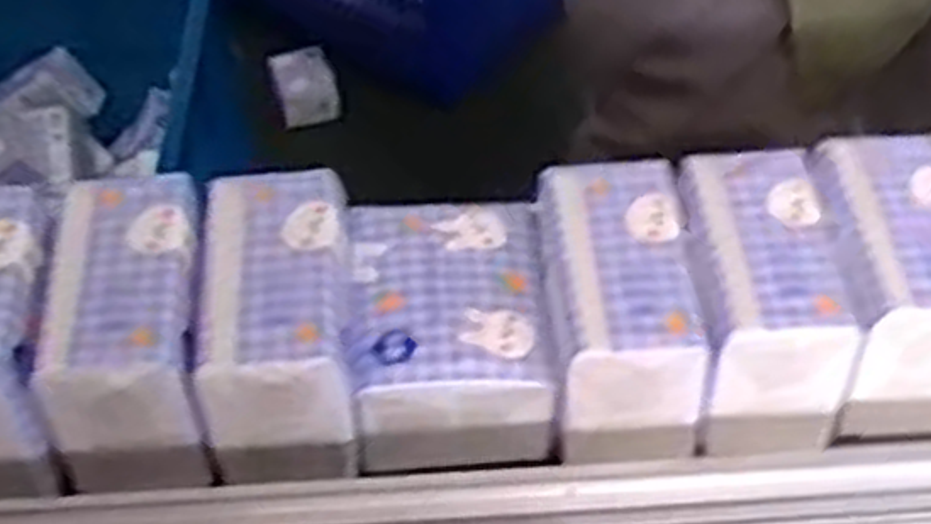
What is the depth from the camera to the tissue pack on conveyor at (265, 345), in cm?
56.9
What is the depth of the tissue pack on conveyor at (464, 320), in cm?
58.9
